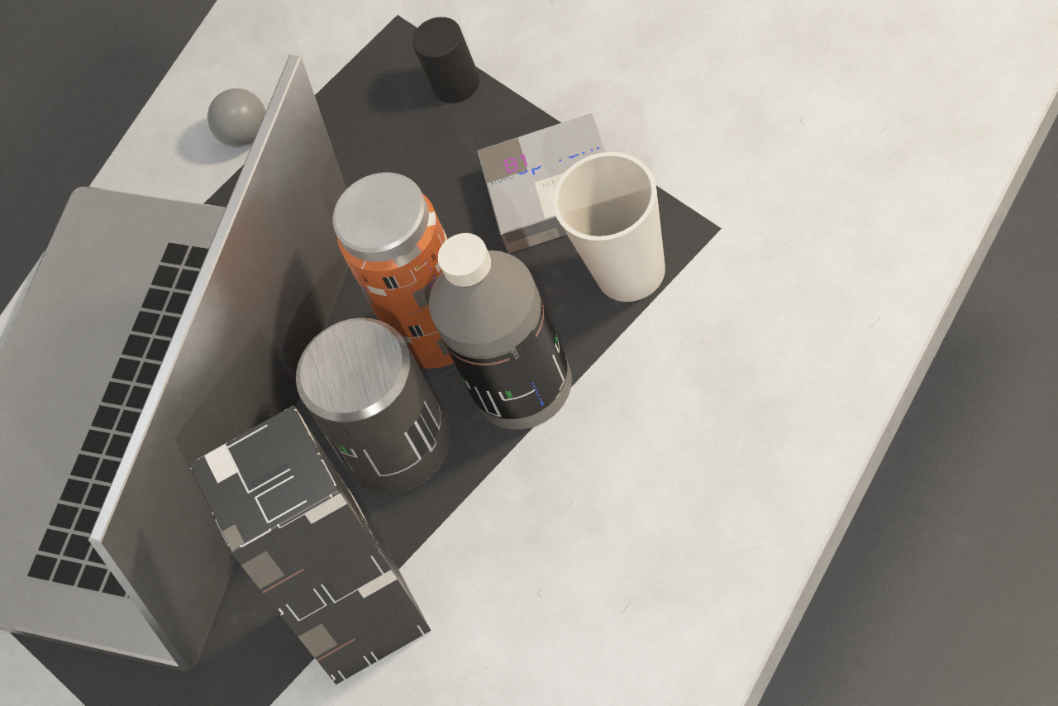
The camera is separated from the jar located at (x=395, y=257) by 1.41 m.
The cylinder located at (x=445, y=59) and pixel (x=197, y=569) sit about 0.41 m from each other.
In the real scene, the jar located at (x=395, y=257) and pixel (x=997, y=245) are separated by 0.96 m, point to point.
Between the laptop located at (x=194, y=404) and the box located at (x=308, y=545), the distance is 0.13 m.
The distance between the lens and pixel (x=196, y=309) is 1.33 m.
The vector from pixel (x=95, y=412) to pixel (x=239, y=404) has a length of 0.17 m.
The direct distance between pixel (x=1038, y=374) and pixel (x=141, y=632) works out to 1.00 m.
The estimated depth of the laptop located at (x=194, y=404) from the camera is 1.36 m.
